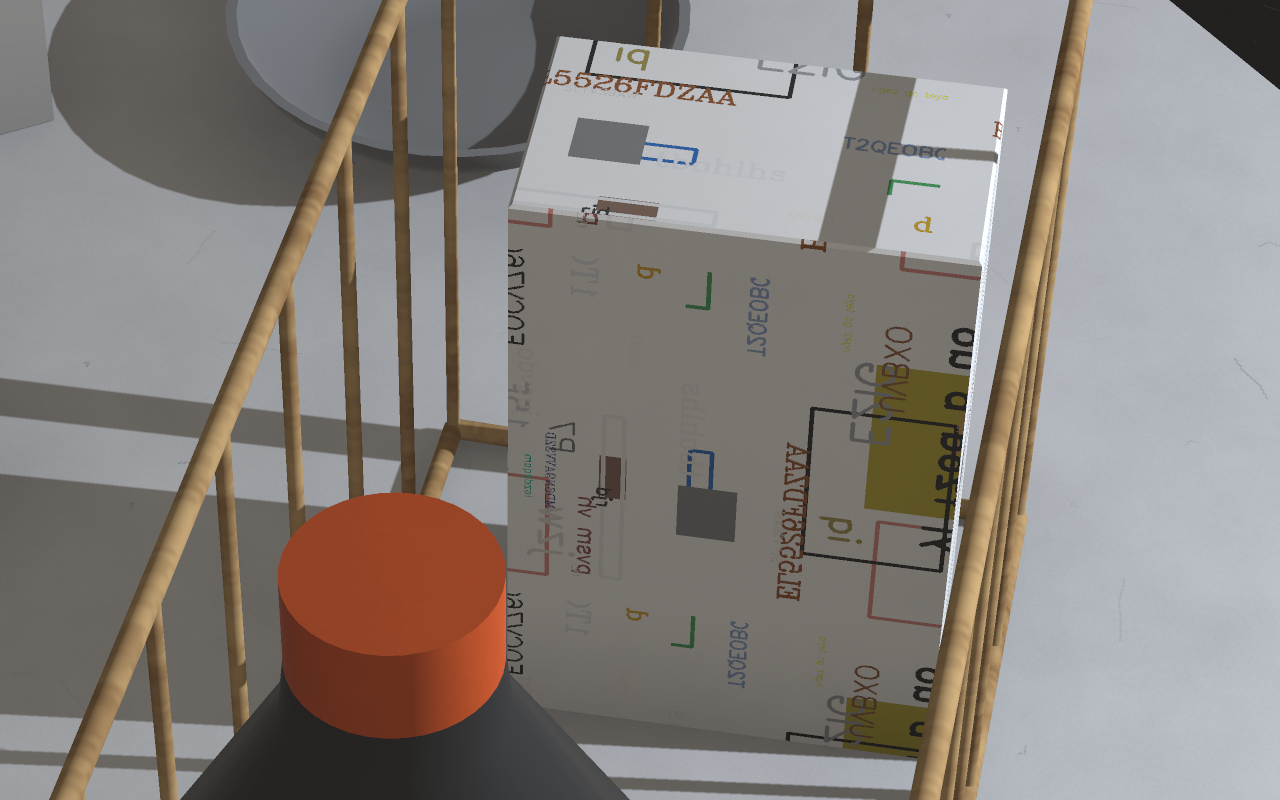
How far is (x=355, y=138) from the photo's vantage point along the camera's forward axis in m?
1.02

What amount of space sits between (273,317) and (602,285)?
9.3cm

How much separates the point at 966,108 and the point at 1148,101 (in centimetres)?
26.2

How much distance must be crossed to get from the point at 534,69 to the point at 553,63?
24.1 centimetres

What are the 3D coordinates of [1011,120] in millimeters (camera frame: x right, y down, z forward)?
(104, -78, 1072)

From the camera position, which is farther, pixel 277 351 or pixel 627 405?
pixel 277 351

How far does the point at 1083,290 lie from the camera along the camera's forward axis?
102.1 centimetres

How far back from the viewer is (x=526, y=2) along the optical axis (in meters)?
1.10

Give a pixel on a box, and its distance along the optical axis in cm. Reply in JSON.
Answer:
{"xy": [742, 388], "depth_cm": 82.7}

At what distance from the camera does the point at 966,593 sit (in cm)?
69.4

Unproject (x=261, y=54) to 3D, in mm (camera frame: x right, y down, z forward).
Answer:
(-104, -95, 1057)

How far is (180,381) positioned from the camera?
0.99m

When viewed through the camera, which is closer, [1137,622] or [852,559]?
[852,559]

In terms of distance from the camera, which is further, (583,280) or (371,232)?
(371,232)

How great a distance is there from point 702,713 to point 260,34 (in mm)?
268

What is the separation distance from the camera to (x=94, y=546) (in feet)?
3.09

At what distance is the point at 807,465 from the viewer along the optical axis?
2.754 feet

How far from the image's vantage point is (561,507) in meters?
0.86
